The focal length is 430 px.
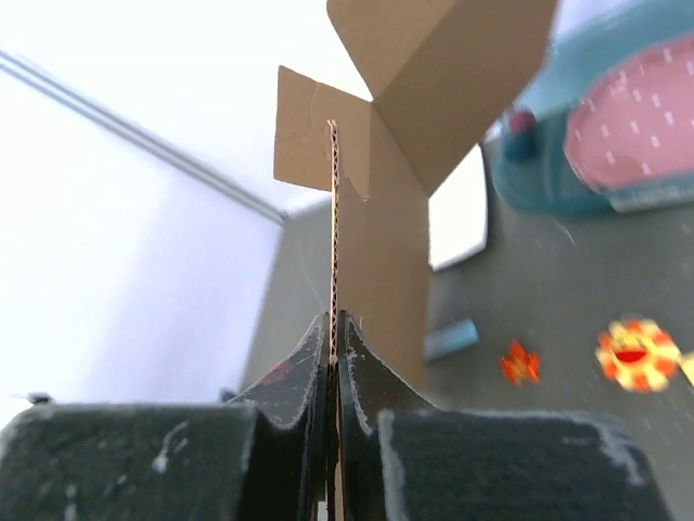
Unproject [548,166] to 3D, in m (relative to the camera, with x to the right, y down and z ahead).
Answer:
(0.266, -0.129, 0.558)

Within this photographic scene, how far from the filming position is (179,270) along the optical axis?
2.968 feet

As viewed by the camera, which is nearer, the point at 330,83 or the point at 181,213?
the point at 330,83

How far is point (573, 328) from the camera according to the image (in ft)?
1.53

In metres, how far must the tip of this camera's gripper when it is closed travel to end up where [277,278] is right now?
0.84

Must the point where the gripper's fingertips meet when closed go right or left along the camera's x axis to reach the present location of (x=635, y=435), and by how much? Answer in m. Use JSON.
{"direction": "right", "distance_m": 0.271}

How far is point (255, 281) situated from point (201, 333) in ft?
0.59

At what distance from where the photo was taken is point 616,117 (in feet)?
1.65

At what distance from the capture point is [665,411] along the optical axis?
1.246ft

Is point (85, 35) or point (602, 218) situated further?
point (85, 35)

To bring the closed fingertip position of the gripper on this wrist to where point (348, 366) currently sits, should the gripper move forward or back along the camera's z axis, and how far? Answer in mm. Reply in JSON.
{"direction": "back", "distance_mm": 52}

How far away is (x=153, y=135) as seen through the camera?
0.89m

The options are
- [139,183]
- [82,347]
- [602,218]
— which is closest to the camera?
[602,218]

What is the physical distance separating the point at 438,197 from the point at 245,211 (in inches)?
21.14

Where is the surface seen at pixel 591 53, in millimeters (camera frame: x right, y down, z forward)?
(305, -262, 523)

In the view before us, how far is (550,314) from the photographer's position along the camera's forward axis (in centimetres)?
49.1

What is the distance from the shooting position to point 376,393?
0.08m

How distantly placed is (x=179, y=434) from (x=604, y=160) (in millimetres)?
573

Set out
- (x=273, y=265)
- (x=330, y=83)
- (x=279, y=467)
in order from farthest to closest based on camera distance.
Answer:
(x=273, y=265)
(x=330, y=83)
(x=279, y=467)

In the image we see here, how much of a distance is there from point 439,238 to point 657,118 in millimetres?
298

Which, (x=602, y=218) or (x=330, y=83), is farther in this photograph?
(x=330, y=83)

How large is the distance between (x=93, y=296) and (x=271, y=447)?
2.910ft

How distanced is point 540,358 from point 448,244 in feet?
0.69

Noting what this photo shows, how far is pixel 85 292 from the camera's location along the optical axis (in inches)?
30.70

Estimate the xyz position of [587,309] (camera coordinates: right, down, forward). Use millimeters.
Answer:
(264, 50, 464)

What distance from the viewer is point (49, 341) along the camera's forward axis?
0.73 m

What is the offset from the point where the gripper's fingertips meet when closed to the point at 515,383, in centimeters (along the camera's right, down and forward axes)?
(19.8, 11.7, 33.8)
